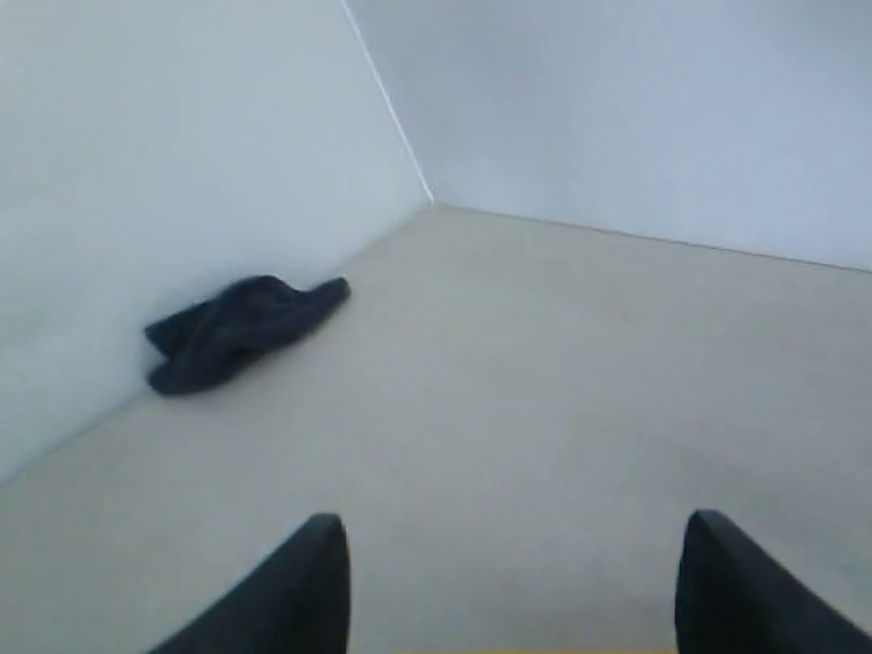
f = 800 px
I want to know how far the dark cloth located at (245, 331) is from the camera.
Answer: 76.6 cm from the camera.
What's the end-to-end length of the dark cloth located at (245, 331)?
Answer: About 21.3 cm.
